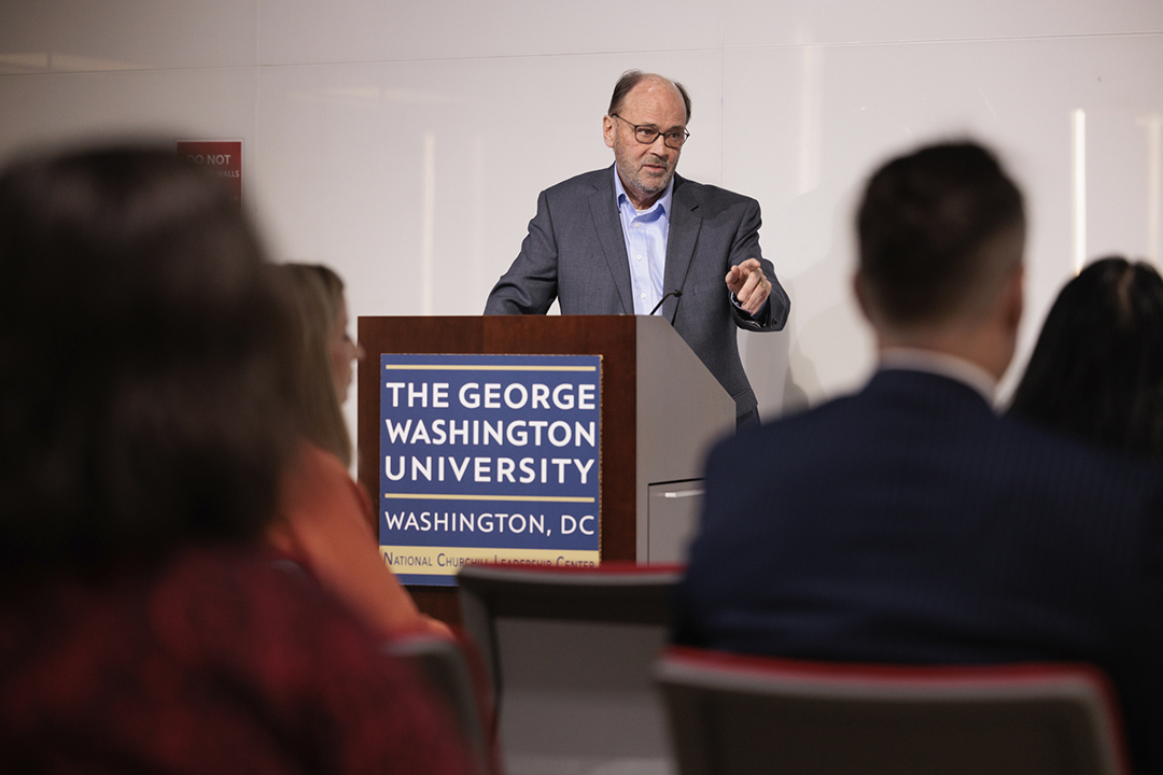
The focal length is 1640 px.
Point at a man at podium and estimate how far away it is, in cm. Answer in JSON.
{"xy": [649, 240], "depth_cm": 364.3}
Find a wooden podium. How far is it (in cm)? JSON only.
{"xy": [633, 416], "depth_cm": 251.0}
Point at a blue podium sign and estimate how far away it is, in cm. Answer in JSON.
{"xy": [489, 462], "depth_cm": 251.0}
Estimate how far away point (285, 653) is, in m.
1.279
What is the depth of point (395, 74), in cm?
445.0
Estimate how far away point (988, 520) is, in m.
1.547
